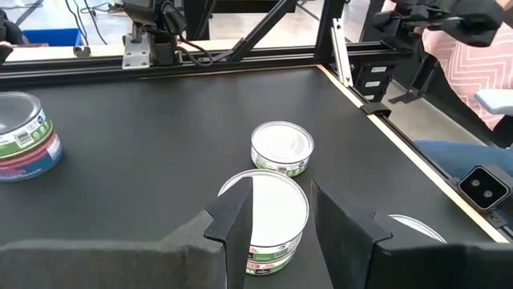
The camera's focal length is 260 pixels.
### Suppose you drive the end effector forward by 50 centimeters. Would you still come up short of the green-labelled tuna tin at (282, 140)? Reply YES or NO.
NO

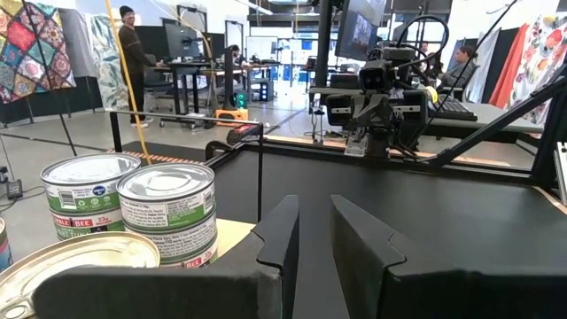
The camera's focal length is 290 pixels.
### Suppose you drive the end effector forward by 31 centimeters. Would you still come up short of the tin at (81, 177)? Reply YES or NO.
NO

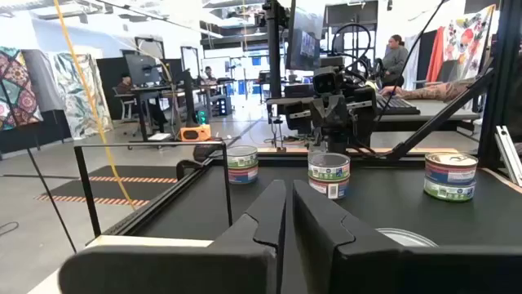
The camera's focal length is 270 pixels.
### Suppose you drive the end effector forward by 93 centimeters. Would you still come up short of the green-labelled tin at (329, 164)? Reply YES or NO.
NO

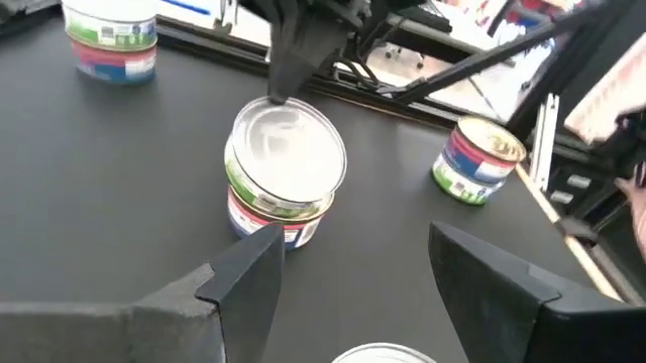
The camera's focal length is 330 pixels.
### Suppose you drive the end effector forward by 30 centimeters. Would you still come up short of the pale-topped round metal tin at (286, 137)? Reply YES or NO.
NO

